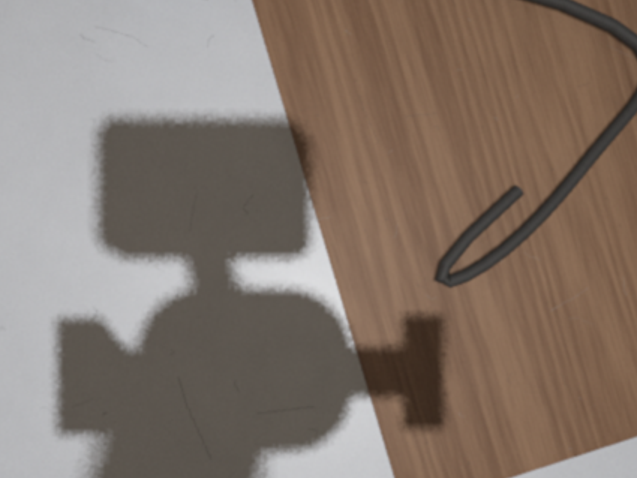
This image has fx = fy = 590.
distance pixel (561, 267) and pixel (29, 162)
I need it in m.
=> 0.241 m
Give me the depth of pixel (29, 162). I need it in m.
=> 0.257 m
I need to know: is pixel (376, 333) over 0.21 m from the camera? True or false?
=> True
how far away is pixel (561, 267) from the camera in this shot
I need it in m.
=> 0.270 m
